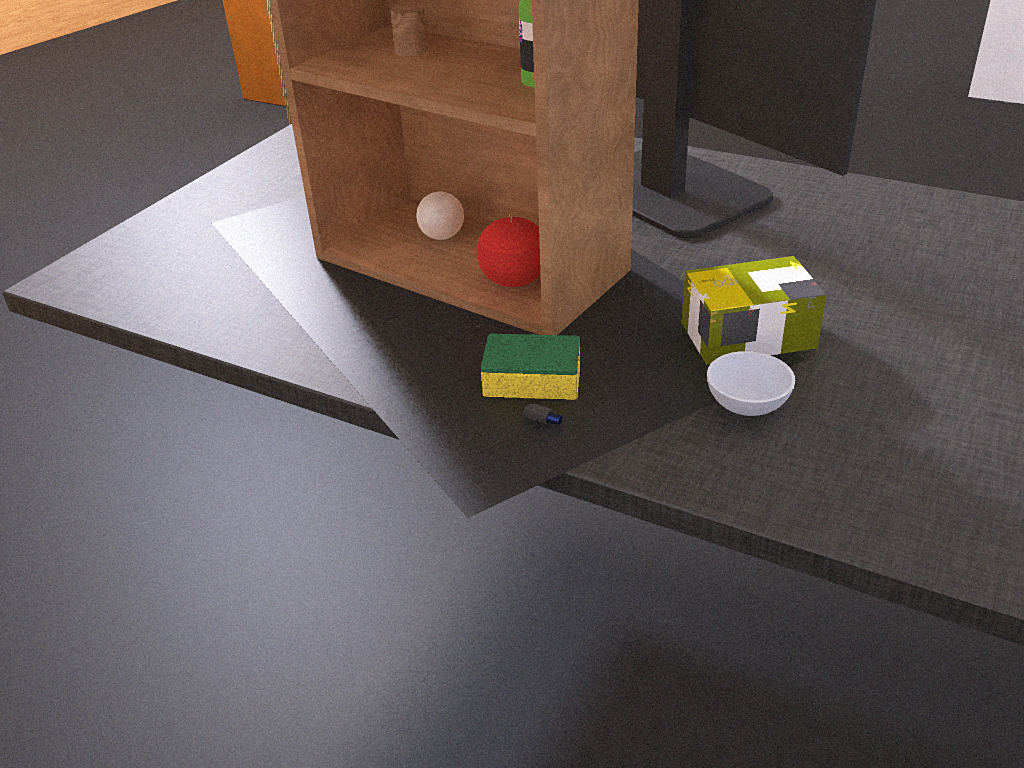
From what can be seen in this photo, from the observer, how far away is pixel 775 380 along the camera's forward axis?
0.952 metres

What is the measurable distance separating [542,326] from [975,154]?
223.6cm

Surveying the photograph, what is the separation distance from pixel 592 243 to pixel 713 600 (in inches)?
29.06

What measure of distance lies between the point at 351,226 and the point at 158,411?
0.975 m

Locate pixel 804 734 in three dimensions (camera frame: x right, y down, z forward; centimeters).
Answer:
(39.9, 47.8, 136.9)

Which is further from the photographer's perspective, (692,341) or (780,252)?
(780,252)

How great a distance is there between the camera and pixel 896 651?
147.1 cm

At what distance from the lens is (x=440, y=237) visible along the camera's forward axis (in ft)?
3.909

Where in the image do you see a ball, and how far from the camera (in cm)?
(440, 215), 117.1 cm

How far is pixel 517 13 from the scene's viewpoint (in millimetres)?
1064

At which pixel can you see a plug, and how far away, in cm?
(542, 414), 93.2 cm

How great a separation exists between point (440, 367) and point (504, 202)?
289mm

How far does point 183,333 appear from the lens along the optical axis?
1.092 metres

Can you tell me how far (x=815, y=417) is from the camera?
3.048 feet

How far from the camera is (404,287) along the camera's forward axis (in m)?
1.146

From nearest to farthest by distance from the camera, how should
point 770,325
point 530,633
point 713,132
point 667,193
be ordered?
point 770,325 → point 667,193 → point 530,633 → point 713,132

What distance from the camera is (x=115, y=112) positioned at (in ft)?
11.008

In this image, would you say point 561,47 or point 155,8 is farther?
point 155,8

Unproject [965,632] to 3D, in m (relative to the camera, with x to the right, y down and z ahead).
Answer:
(0.675, 0.370, 1.493)
